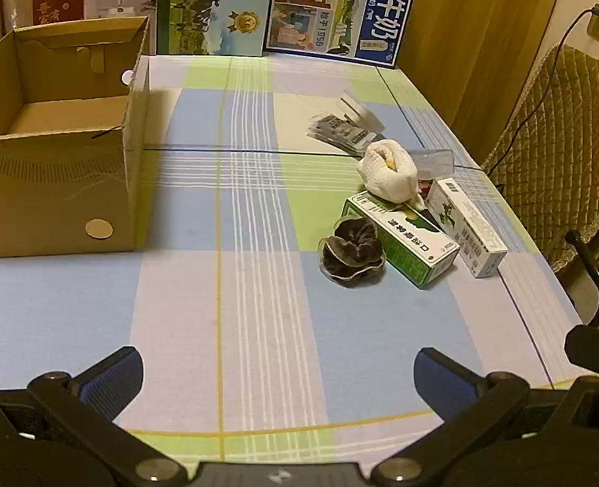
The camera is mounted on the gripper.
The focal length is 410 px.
Operator: Give me the depth of the green medicine box at (x=407, y=240).
A) 13.7 cm
B) 8.2 cm
C) 22.9 cm
D) 38.4 cm
Robot: D
Operator: Tell me the depth offset from the open cardboard box at (x=24, y=165) to the dark scrunchie at (x=353, y=253).
A) 4.7 cm
B) 9.5 cm
C) 19.4 cm
Robot: B
Operator: Camera distance of the rolled white cloth at (x=389, y=171)?
A) 40.1 cm
B) 64.7 cm
C) 24.9 cm
Robot: A
Operator: How far off is pixel (x=56, y=44) from whoever took this picture?
A) 155.9 cm
B) 69.7 cm
C) 46.6 cm
D) 104.2 cm
Robot: C
Operator: How far is the white medicine box at (x=470, y=226) from where the picture was taken?
A) 41.2 cm
B) 403.8 cm
C) 88.1 cm
D) 188.6 cm
Robot: A
Operator: Straight-line distance, the white medicine box at (x=470, y=226) to the green medicine box at (x=407, y=240)?
A) 8.4 cm
B) 14.1 cm
Robot: A
